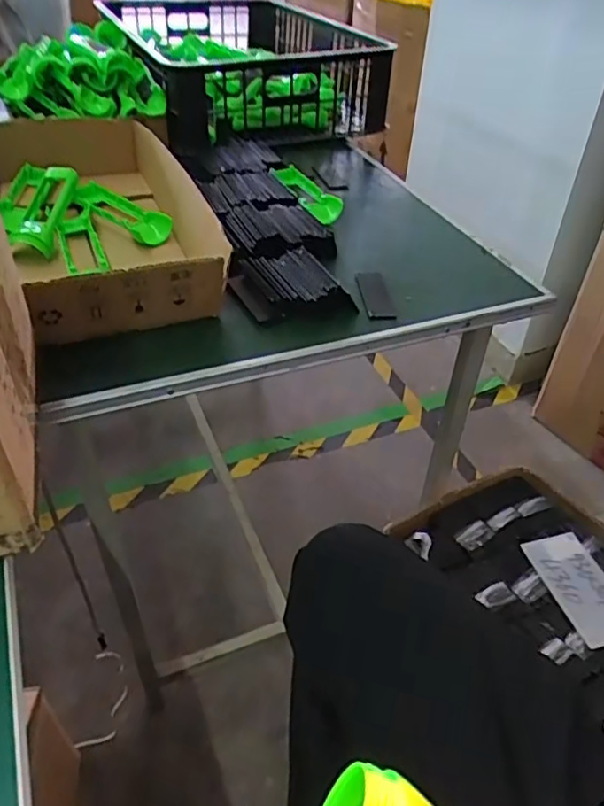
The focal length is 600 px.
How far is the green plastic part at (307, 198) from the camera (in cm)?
79.7
